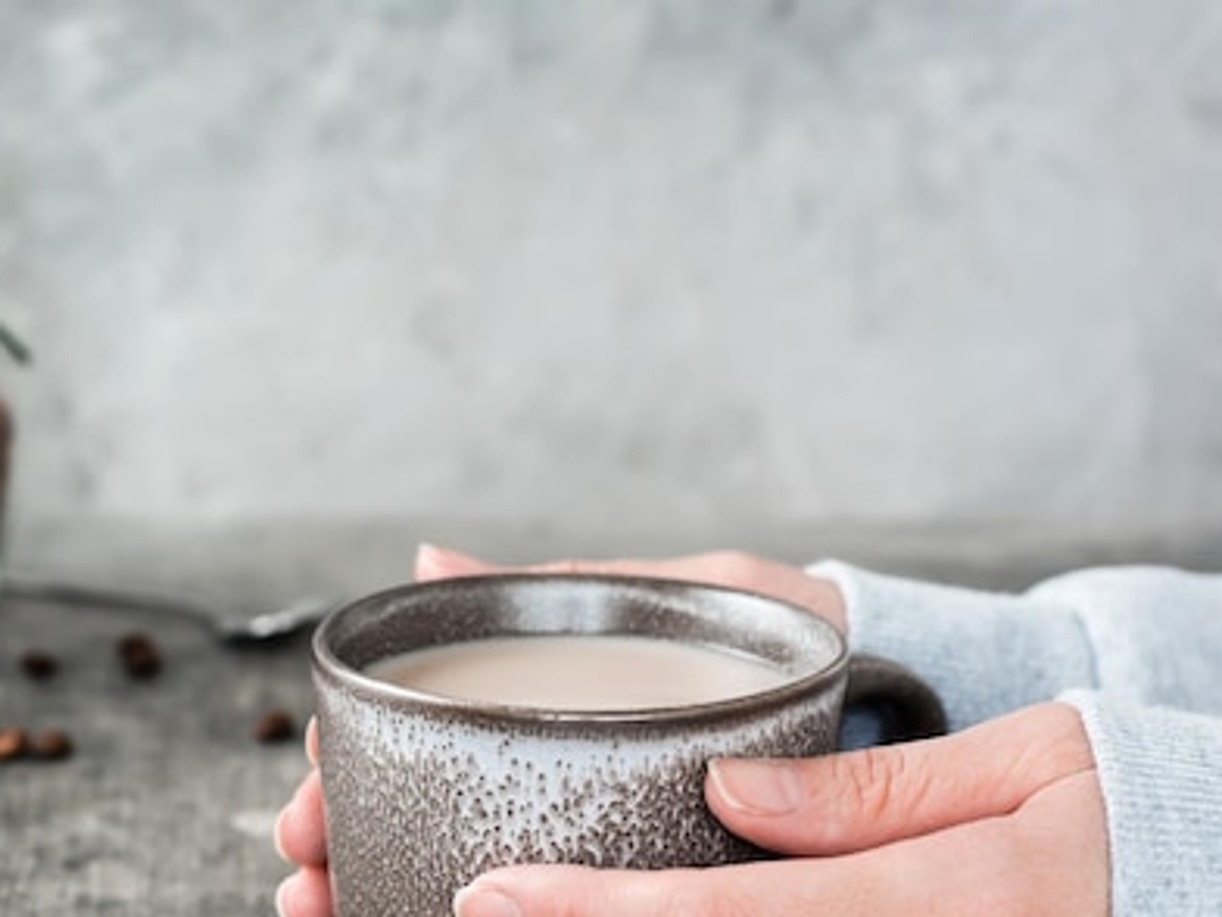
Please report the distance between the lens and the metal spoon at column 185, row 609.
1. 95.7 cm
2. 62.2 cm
1
